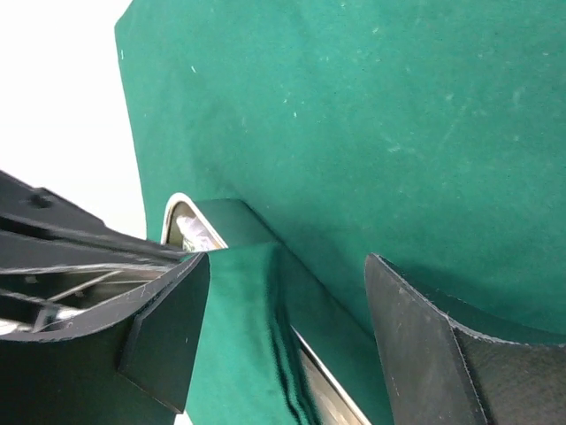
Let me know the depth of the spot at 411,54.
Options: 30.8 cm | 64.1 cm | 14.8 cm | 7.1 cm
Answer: 14.8 cm
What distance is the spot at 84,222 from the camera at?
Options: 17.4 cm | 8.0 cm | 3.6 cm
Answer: 17.4 cm
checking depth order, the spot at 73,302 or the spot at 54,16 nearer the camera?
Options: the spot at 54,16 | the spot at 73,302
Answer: the spot at 73,302
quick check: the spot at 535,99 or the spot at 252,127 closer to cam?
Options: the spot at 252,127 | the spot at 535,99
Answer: the spot at 535,99
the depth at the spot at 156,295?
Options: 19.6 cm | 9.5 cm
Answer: 9.5 cm
